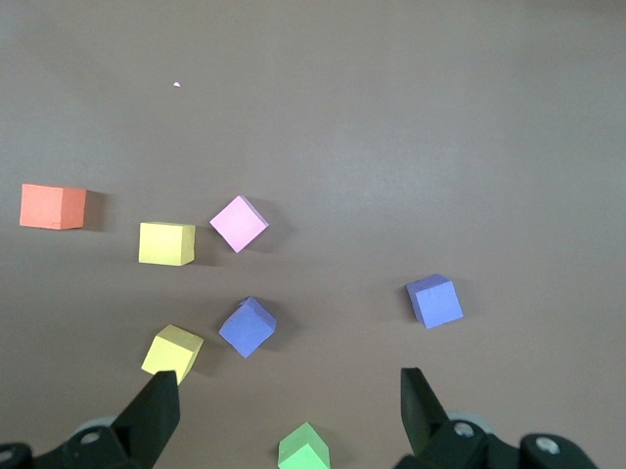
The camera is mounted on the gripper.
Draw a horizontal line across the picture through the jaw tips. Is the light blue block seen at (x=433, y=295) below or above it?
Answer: above
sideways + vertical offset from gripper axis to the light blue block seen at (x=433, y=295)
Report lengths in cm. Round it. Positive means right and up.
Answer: [19, -7]
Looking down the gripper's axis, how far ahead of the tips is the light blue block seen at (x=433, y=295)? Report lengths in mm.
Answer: 391
